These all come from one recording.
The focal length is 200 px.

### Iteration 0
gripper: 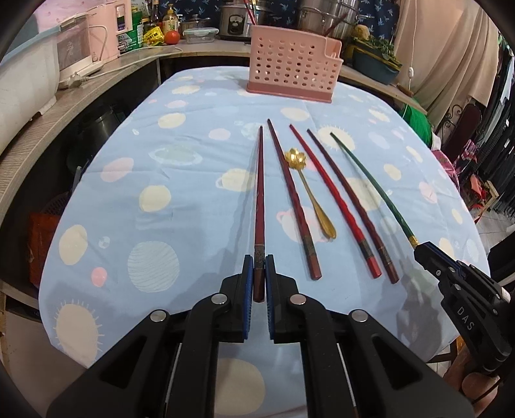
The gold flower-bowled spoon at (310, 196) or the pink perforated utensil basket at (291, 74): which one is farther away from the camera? the pink perforated utensil basket

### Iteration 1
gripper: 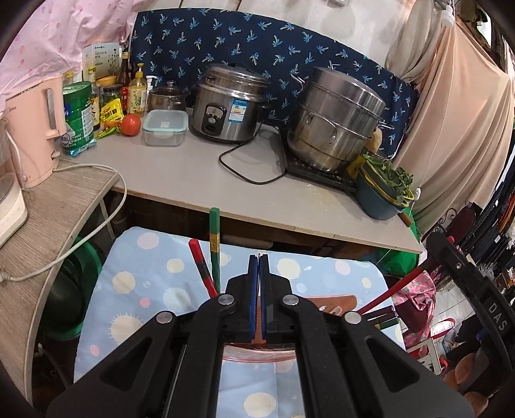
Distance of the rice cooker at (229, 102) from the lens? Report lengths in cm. about 54.9cm
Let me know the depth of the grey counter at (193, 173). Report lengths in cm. about 50.1cm
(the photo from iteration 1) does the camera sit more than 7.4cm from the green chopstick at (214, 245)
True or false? true
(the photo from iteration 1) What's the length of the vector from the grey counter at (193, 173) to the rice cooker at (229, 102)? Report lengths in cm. about 25.4cm
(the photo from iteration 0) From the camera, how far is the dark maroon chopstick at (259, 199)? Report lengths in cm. about 17.5cm
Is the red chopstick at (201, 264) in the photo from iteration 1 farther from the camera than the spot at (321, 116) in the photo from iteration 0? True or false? false
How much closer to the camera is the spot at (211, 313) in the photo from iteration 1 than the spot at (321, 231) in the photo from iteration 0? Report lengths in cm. 11.2cm
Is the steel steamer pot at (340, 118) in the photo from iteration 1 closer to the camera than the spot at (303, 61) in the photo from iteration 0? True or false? false
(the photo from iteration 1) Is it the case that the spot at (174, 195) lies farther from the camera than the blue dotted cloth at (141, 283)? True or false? true
